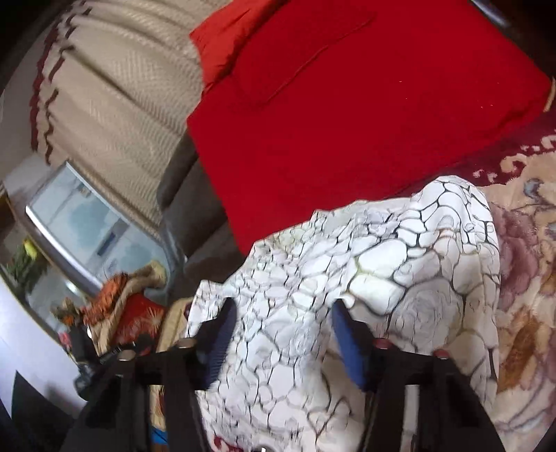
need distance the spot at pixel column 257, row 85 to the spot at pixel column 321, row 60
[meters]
Roughly 0.173 m.
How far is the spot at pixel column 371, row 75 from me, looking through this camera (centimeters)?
Somewhere near 26.7 cm.
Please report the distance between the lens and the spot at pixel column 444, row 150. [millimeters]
I'd say 235 mm.
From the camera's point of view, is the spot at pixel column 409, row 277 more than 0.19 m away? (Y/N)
N.
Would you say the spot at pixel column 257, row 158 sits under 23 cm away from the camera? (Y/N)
N.
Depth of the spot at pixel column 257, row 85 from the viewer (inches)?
The spot at pixel column 257, row 85 sits about 16.1 in away.
